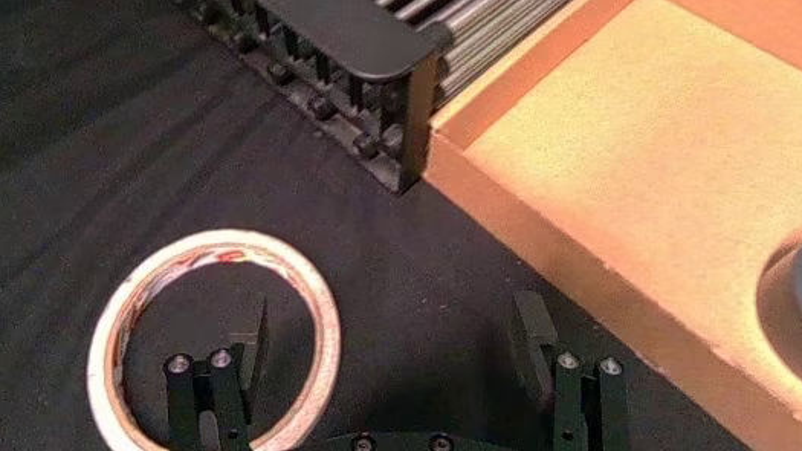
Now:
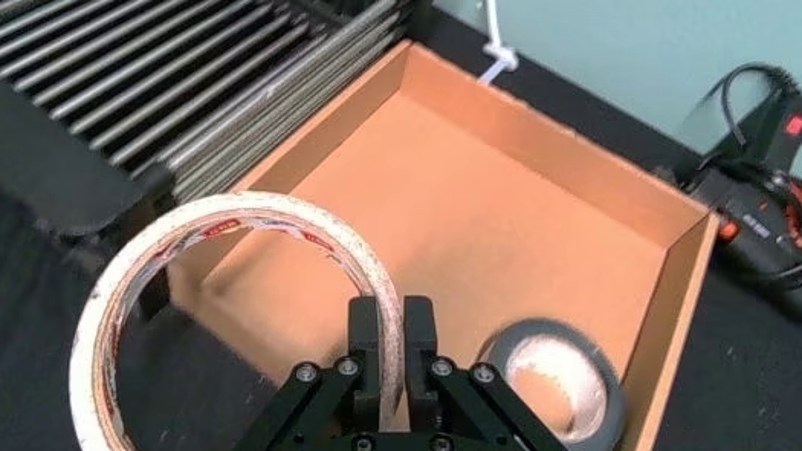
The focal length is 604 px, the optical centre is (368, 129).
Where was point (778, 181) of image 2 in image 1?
out of view
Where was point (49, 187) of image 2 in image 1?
[341, 35]
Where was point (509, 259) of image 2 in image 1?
[794, 170]
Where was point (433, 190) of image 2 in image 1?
[696, 92]
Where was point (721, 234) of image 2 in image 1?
out of view
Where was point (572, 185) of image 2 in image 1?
out of view
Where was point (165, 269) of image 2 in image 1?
[429, 140]
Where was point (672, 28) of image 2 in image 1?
out of view
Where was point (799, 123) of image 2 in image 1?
out of view
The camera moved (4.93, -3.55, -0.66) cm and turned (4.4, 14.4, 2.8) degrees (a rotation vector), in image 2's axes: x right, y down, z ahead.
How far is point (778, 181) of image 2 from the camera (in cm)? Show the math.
Same point in image 1: out of view, so can't triangulate
Depth by eye ≈ 32.7 cm
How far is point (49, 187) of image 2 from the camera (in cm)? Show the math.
Same point in image 1: (341, 35)
Lens distortion: small
With the camera's turn undone = (341, 35) rotated by (-4.4, -14.4, -2.8) degrees = (181, 84)
Shift in x = 181 − 49 = 132 px
Pixels from centre = 181 − 368 = -187 px
Depth = (focal length × move right − pixels from centre × move ahead) / shift = (604 × 4.93 − (-187) × (-0.66)) / 132 = (2977.72 − 123.42) / 132 = 2854.3 / 132 = 21.6 cm
